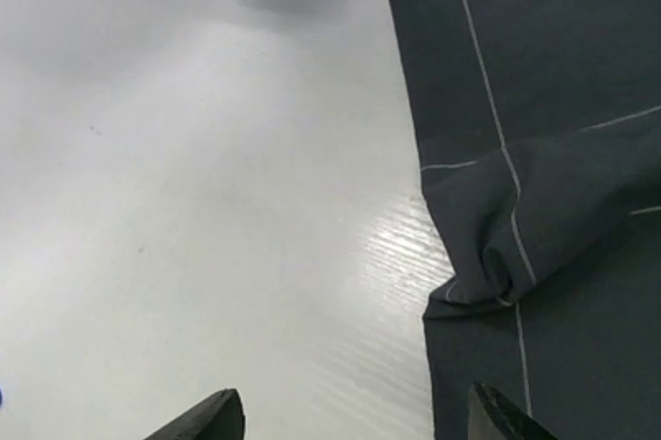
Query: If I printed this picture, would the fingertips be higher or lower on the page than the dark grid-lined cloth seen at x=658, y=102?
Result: lower
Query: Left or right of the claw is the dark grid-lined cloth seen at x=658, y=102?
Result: right
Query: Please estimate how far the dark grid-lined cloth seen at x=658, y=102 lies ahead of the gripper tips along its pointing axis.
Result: 0.152 m
